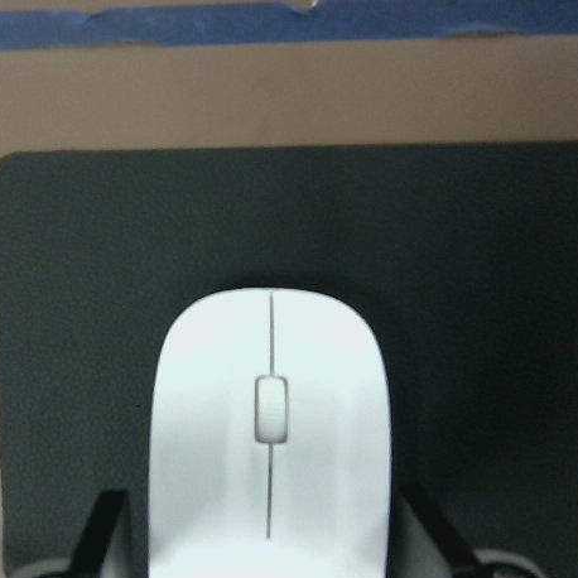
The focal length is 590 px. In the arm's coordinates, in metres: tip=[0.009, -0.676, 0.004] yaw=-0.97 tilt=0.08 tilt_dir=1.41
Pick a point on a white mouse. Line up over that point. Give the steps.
White mouse: at (270, 454)
Spot straight below the gripper: (259, 514)
Error right in the image ≈ 0.002 m
Error up in the image ≈ 0.021 m
Image right, in the arm's axes = (cos(yaw), sin(yaw)) = (cos(-0.97), sin(-0.97)) = (0.565, -0.825)
Image up, in the arm's axes = (-sin(yaw), cos(yaw)) = (0.825, 0.565)
Move = error right · image right + error up · image up = 0.002 · (0.565, -0.825) + 0.021 · (0.825, 0.565) = (0.018, 0.010) m
Goal = tip + move = (0.009, -0.676) + (0.018, 0.010) = (0.027, -0.666) m
Distance to move = √(0.018² + 0.010²) = 0.021 m
Lined up already (within 0.02 m)? 0.021 ≥ 0.02, so no
